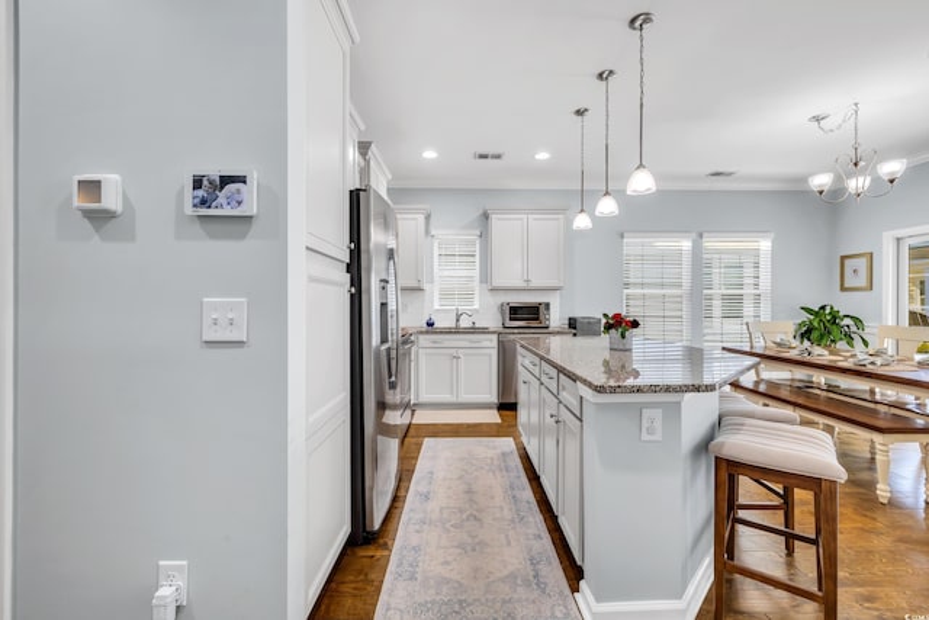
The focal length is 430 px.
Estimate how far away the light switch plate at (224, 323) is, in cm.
130.4
